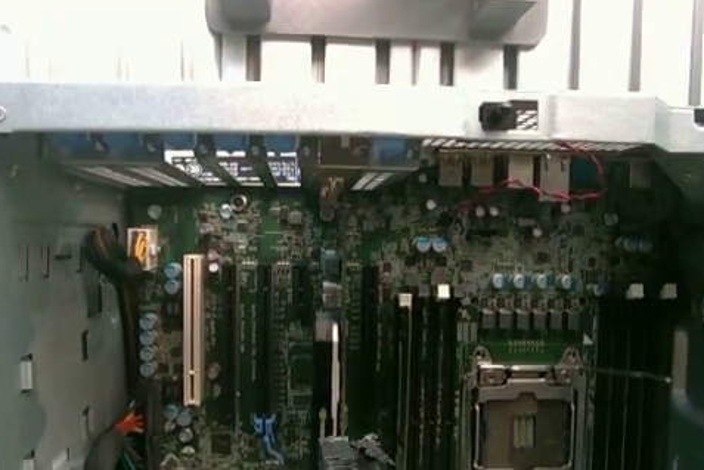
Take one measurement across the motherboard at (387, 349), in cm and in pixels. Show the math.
True size ≈ 27.6 cm
Edges: (138, 363), (601, 338)
Size in the image = √((601 - 138)² + (363 - 338)²) = 464 px
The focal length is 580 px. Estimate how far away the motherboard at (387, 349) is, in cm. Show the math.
Depth = focal length × true size / size in the image = 580 × 27.6 / 464 = 34.5 cm
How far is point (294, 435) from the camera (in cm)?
34.7
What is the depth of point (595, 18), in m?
0.36
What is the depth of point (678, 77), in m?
0.36
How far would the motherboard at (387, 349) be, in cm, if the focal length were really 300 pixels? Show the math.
Depth = focal length × true size / size in the image = 300 × 27.6 / 464 = 17.8 cm
